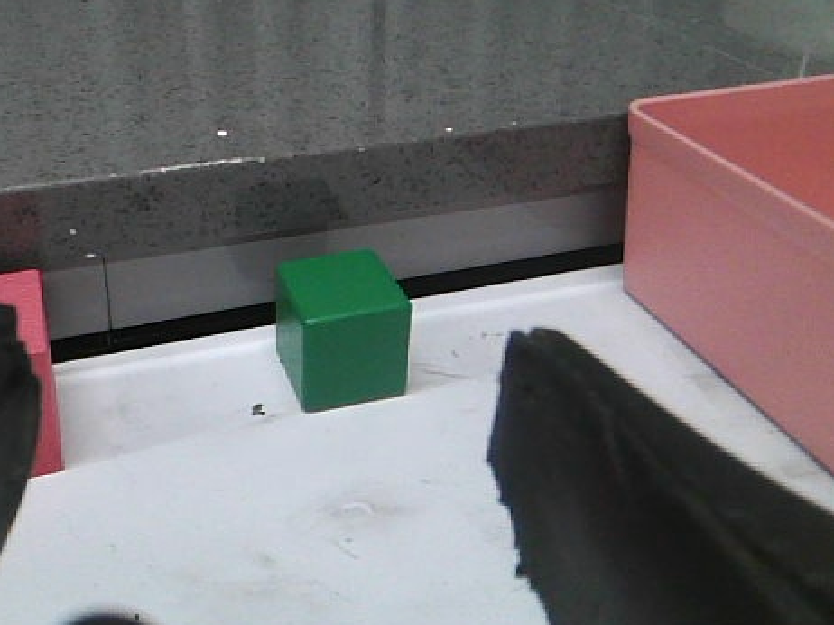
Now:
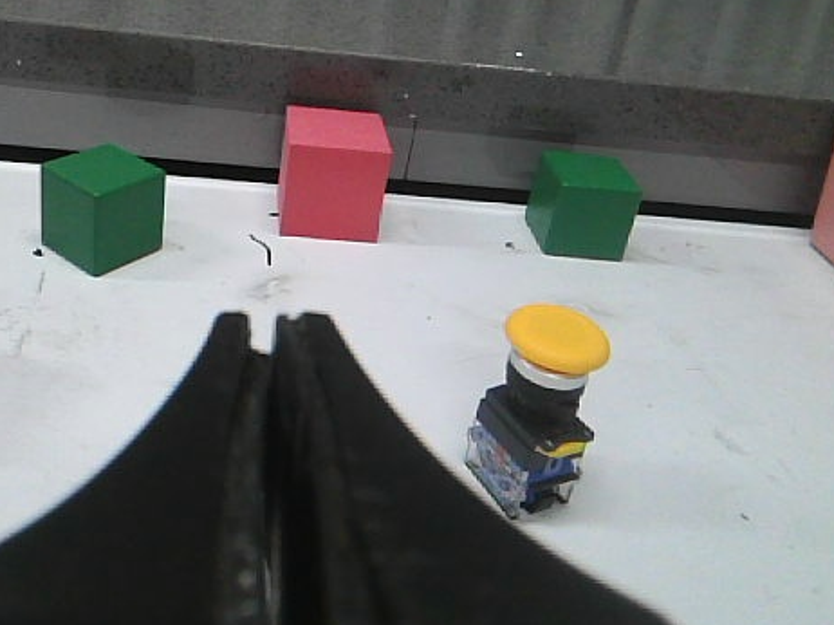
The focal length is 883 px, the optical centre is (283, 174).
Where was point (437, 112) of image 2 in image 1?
[124, 242]
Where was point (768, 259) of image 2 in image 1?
[581, 331]
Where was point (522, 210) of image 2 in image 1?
[273, 336]
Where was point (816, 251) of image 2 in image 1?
[633, 300]
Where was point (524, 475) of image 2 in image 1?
out of view
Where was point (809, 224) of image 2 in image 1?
[621, 261]
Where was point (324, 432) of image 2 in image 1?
on the gripper
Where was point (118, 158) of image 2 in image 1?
out of view
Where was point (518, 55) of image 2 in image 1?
[221, 135]
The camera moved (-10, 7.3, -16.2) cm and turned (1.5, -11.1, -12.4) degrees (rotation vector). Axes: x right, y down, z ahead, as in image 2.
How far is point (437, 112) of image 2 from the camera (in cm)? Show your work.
In image 1: (124, 242)
Lens distortion: small
Corrected for the turn = (124, 242) rotated by (-1.5, 11.1, 12.4) degrees = (282, 247)
Shift in x = 282 - 437 = -155 px
Pixels from centre = 282 - 283 = -1 px
Depth = (focal length · move right - pixels from centre · move ahead) / shift = (883 · (-10) - (-1) · (-16.2)) / (-155) = (-8830 - 16.2) / (-155) = -8846.2 / (-155) = 57.1 cm
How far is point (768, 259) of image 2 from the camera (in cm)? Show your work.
In image 1: (581, 331)
Lens distortion: small
Corrected for the turn = (581, 331) rotated by (-1.5, 11.1, 12.4) degrees = (740, 455)
Shift in y = 455 - 259 = 196 px
Pixels from centre = 455 - 174 = 281 px
Depth = (focal length · move down - pixels from centre · move ahead) / shift = (883 · 7.3 - 281 · (-16.2)) / 196 = (6445.9 - (-4552.2)) / 196 = 10998.1 / 196 = 56.1 cm
